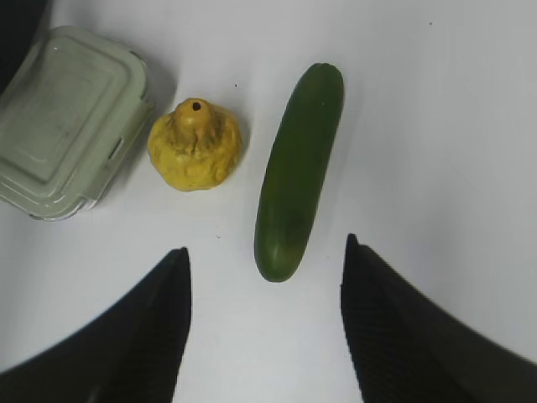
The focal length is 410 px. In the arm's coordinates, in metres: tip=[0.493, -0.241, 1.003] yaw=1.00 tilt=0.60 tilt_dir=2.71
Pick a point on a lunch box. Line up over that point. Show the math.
Lunch box: at (68, 117)
Spot straight below the gripper: (286, 263)
Gap right in the image: about -0.159 m
Gap up in the image: about 0.107 m
Image right, in the arm's axes = (cos(yaw), sin(yaw)) = (cos(1.00), sin(1.00)) = (0.540, 0.841)
Image up, in the arm's axes = (-sin(yaw), cos(yaw)) = (-0.841, 0.540)
Move = gap right * image right + gap up * image up = -0.159 * (0.540, 0.841) + 0.107 * (-0.841, 0.540) = (-0.176, -0.076) m
New position = tip + move = (0.493, -0.241) + (-0.176, -0.076) = (0.317, -0.317) m
Length of the move = sqrt((-0.176)^2 + (-0.076)^2) = 0.192 m
Lined up to begin with (within 0.02 m)? 0.192 >= 0.02, so no
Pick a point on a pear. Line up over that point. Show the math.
Pear: at (195, 145)
Spot straight below the gripper: (286, 263)
Gap right in the image: about -0.062 m
Gap up in the image: about 0.082 m
Image right, in the arm's axes = (cos(yaw), sin(yaw)) = (cos(1.00), sin(1.00)) = (0.540, 0.841)
Image up, in the arm's axes = (-sin(yaw), cos(yaw)) = (-0.841, 0.540)
Move = gap right * image right + gap up * image up = -0.062 * (0.540, 0.841) + 0.082 * (-0.841, 0.540) = (-0.102, -0.008) m
New position = tip + move = (0.493, -0.241) + (-0.102, -0.008) = (0.391, -0.249) m
Length of the move = sqrt((-0.102)^2 + (-0.008)^2) = 0.102 m
Lined up to begin with (within 0.02 m)? 0.102 >= 0.02, so no
